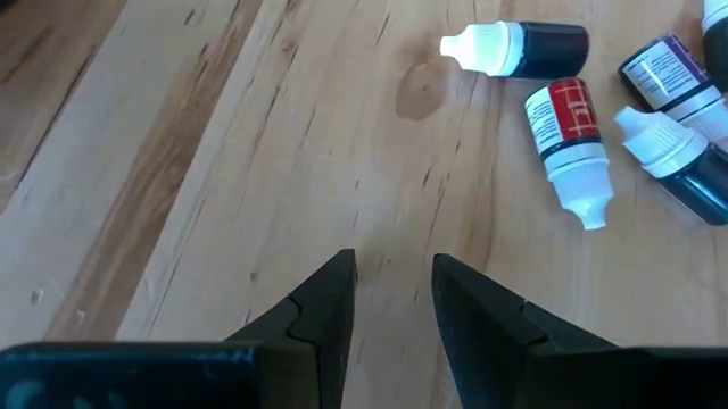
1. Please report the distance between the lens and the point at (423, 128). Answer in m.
0.126 metres
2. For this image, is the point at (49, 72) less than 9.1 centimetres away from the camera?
nope
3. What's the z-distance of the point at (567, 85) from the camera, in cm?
11.6 centimetres
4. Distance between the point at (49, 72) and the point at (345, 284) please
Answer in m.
0.121 metres
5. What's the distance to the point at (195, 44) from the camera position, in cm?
12.6 centimetres
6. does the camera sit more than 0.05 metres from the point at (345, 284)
yep
